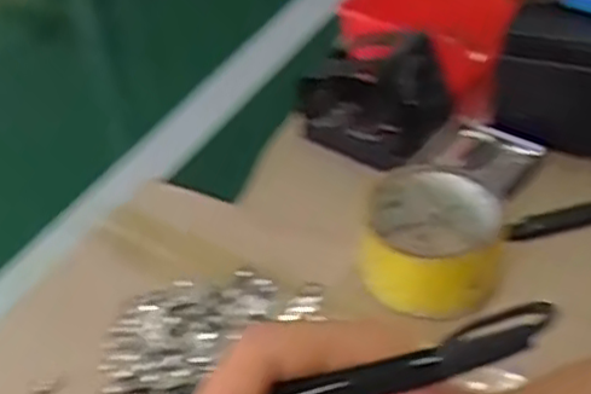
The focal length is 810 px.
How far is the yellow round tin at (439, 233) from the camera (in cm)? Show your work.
Opposite edges: (430, 165), (430, 318)
True span ≈ 9.2 cm
Span in the image = 318 − 165 = 153 px
Distance = focal length × true span ÷ span in the image = 810 × 9.2 ÷ 153 = 48.7 cm
